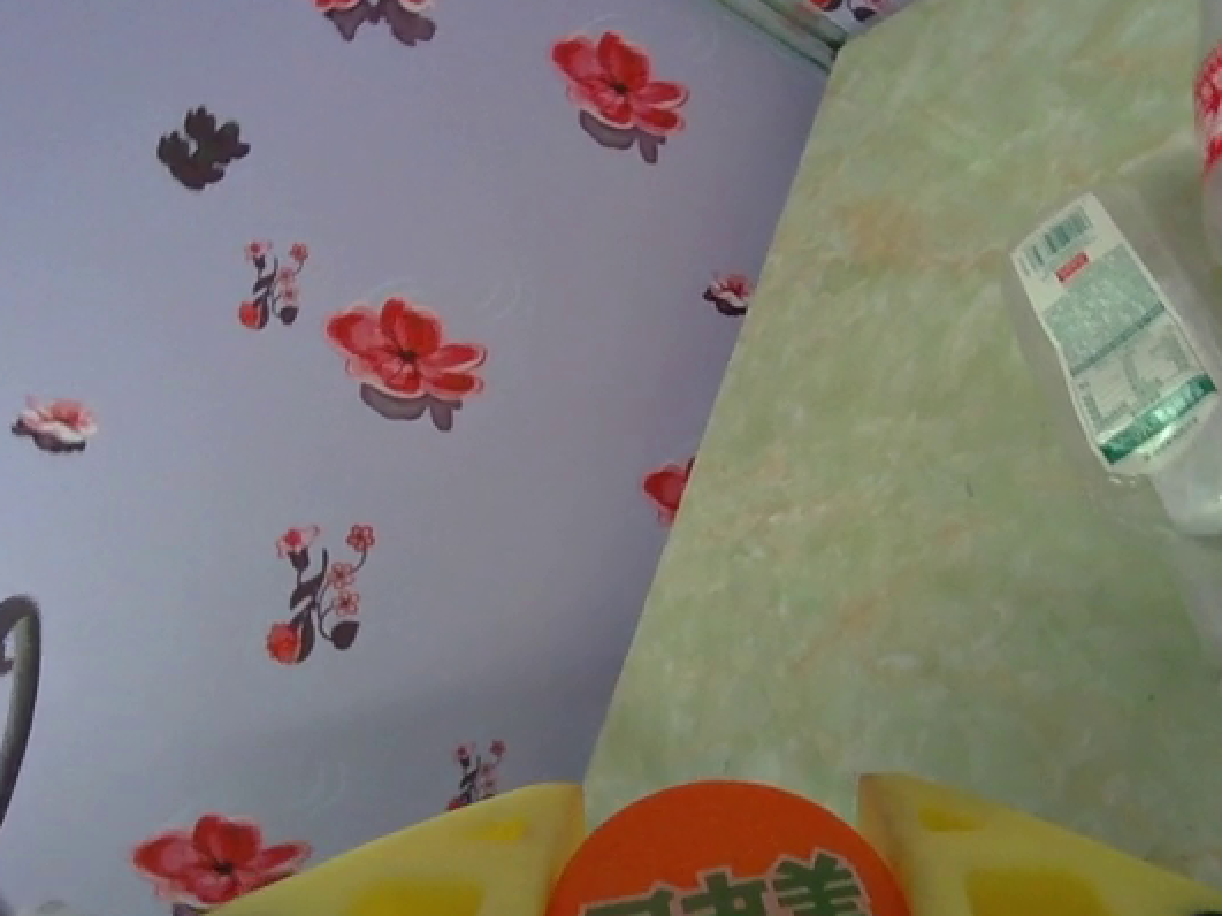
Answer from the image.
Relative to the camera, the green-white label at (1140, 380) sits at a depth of 0.283 meters.
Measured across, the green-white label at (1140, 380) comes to 0.039 meters.
